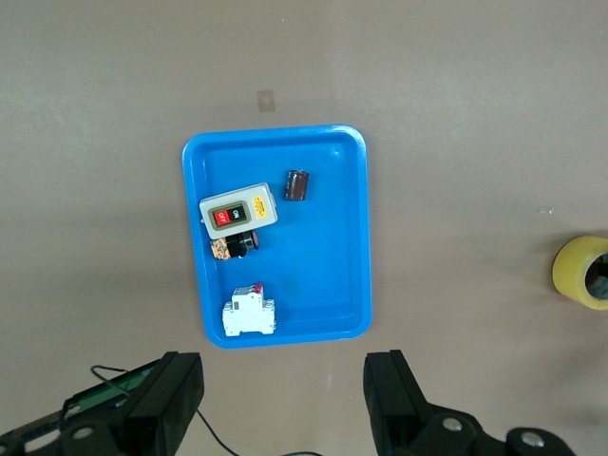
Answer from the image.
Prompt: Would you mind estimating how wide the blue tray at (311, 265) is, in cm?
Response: My estimate is 26.2 centimeters.

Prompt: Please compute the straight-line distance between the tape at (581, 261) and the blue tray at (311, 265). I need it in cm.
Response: I get 42.4 centimeters.

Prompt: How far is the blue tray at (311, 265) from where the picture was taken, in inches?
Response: About 23.4 inches from the camera.

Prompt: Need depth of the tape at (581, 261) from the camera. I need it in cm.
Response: The tape at (581, 261) sits about 57.1 centimeters away.

